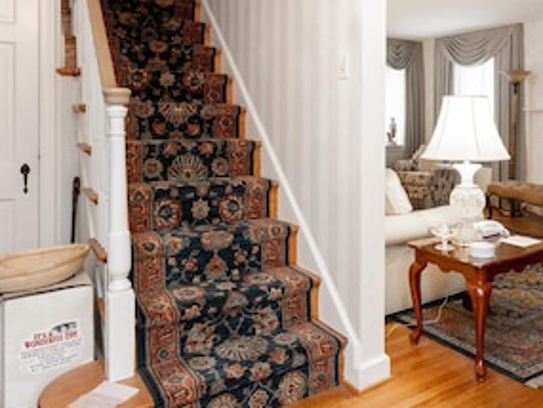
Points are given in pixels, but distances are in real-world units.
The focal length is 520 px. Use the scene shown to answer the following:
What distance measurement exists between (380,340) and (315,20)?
5.48ft

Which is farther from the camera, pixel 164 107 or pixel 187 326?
pixel 164 107

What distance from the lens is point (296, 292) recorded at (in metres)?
2.77

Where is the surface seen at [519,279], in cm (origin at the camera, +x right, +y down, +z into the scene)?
(193, 59, 390)

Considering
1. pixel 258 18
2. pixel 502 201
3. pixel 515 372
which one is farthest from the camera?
pixel 502 201

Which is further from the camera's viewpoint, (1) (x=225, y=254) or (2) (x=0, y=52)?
(2) (x=0, y=52)

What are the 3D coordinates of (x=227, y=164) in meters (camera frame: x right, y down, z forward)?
(-0.25, -0.26, 3.36)

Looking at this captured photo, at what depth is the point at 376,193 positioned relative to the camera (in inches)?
97.7

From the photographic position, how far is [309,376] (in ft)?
8.40

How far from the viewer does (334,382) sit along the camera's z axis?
2629 millimetres

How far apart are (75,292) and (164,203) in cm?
62

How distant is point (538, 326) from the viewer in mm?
3072

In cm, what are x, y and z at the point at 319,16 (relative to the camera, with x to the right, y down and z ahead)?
(26, -100, 266)

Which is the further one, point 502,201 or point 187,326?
point 502,201

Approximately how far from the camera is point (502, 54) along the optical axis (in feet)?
21.9

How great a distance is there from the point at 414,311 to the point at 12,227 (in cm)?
248

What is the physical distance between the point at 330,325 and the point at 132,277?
3.22ft

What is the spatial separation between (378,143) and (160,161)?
1347mm

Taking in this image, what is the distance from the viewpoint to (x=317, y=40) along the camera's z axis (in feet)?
8.84

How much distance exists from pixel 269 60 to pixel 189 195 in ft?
3.19

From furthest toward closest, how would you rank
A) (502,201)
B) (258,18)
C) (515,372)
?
(502,201) > (258,18) > (515,372)

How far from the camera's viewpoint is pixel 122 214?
249 centimetres

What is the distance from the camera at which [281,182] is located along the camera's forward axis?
124 inches
